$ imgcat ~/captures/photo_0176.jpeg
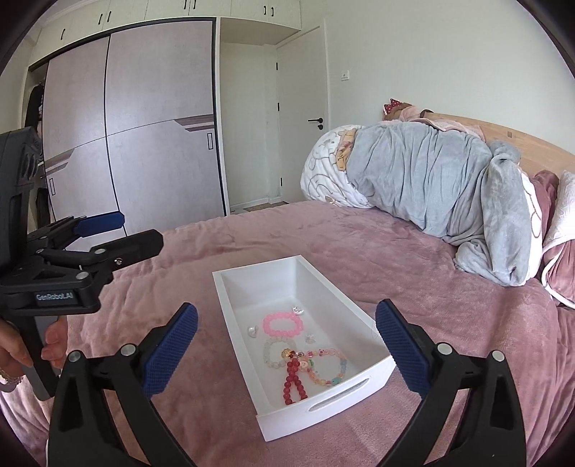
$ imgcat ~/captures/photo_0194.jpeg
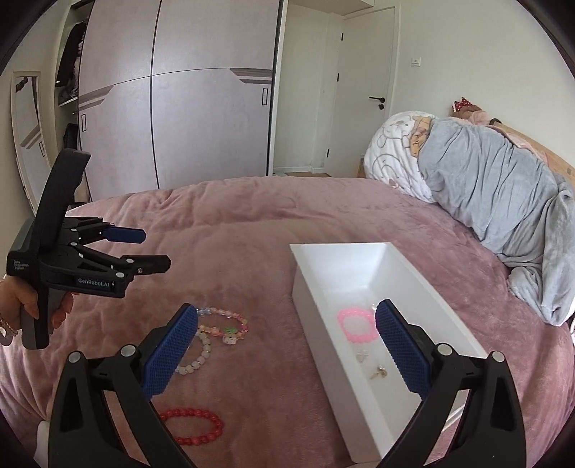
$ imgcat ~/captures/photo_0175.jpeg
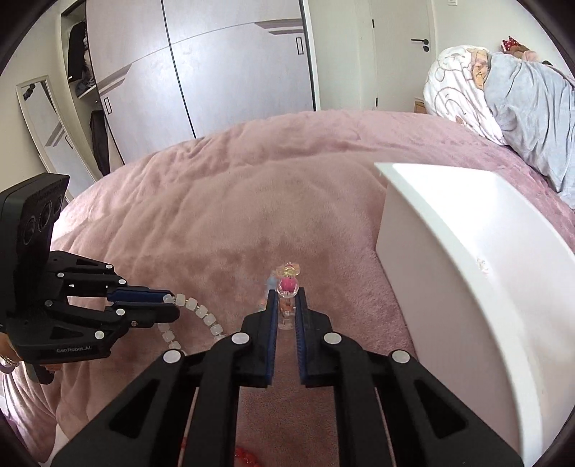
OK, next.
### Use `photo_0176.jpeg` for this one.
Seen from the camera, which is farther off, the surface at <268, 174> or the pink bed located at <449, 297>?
That's the surface at <268, 174>.

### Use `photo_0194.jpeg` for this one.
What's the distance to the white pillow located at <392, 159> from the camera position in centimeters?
The depth is 77.4 cm.

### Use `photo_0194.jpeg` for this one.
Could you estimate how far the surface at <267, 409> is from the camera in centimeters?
19.4 cm.

